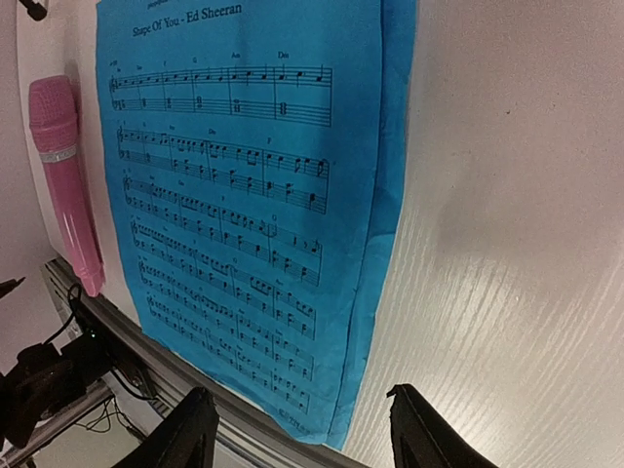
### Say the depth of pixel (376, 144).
Close to 4.5 inches.

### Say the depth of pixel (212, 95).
Close to 5.8 inches.

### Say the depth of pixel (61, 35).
Close to 8.3 inches.

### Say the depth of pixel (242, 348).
Close to 8.7 inches.

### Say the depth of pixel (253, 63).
Close to 5.0 inches.

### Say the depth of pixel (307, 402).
Close to 8.0 inches.

